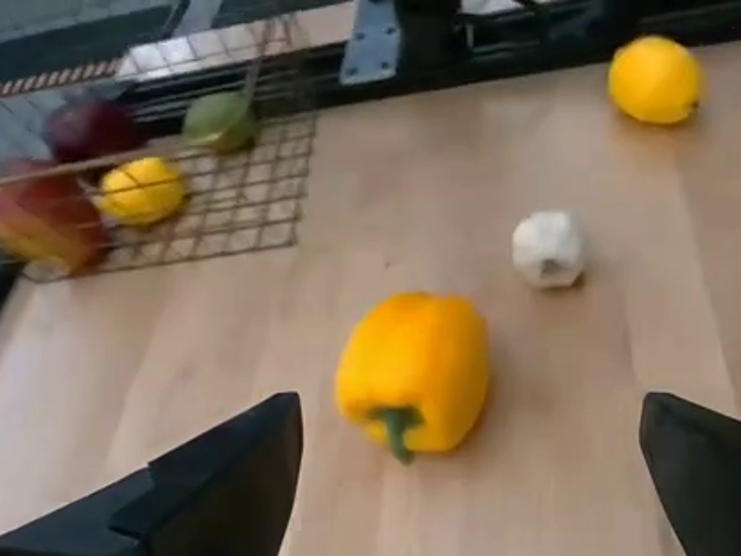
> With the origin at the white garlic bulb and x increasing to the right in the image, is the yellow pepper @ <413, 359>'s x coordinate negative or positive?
Negative.
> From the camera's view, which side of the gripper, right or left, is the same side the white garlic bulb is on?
Right.
